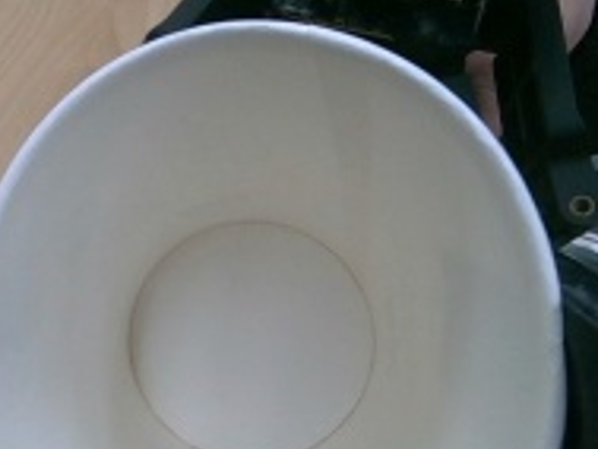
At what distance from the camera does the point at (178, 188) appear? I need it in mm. Roughly 111 millimetres
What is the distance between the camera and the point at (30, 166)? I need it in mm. Roughly 80 millimetres
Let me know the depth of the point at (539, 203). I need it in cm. Roughly 16.8 centimetres
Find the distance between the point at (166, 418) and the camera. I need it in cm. Roughly 12.9 centimetres
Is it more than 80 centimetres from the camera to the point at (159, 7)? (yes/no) No
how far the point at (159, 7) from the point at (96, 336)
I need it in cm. Roughly 38.4 centimetres
